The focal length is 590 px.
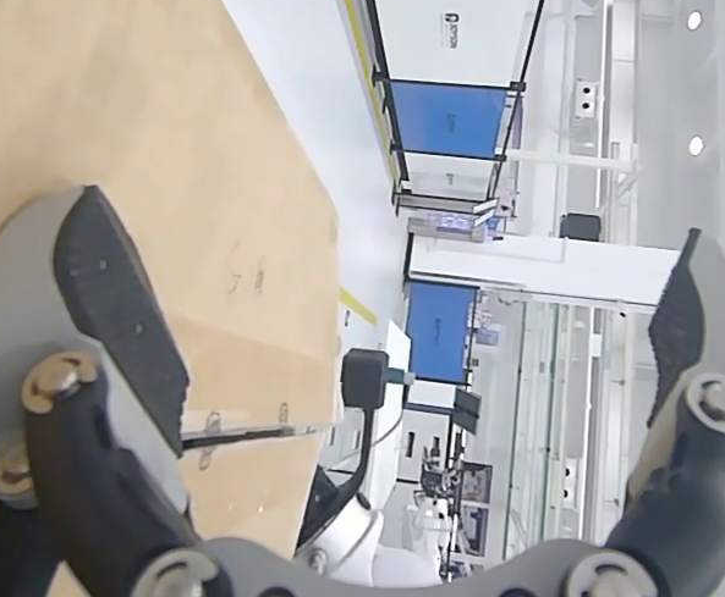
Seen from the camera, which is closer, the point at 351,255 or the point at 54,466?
the point at 54,466

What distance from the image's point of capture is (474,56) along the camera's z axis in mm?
3750

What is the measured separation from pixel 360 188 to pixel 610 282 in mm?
3462

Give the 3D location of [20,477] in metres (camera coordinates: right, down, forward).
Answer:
(-0.050, 0.026, 0.091)

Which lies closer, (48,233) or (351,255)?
(48,233)

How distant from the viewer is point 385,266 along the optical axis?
6241mm

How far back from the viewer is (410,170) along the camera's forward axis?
6186 millimetres

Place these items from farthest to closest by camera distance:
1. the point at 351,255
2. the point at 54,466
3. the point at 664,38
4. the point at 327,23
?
the point at 664,38 > the point at 351,255 > the point at 327,23 > the point at 54,466

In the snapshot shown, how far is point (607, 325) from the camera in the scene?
748.4 cm

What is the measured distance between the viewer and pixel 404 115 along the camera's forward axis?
485.4 centimetres

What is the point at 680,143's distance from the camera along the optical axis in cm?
646.1

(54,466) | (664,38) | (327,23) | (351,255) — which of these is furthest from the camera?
(664,38)

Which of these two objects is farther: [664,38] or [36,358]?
[664,38]

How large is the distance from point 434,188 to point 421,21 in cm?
304.8

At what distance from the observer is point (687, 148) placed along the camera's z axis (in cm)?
644.1

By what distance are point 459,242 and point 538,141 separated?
151.0 centimetres

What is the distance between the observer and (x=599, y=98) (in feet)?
21.117

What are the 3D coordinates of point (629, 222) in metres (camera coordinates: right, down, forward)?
(3.213, -0.895, 6.814)

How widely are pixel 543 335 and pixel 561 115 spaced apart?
2.826 metres

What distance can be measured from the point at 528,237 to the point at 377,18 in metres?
3.765

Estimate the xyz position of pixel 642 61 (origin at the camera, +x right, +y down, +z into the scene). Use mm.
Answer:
(3345, -2805, 6444)

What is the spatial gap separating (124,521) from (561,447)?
8.220m

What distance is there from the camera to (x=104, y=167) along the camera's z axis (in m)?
0.121
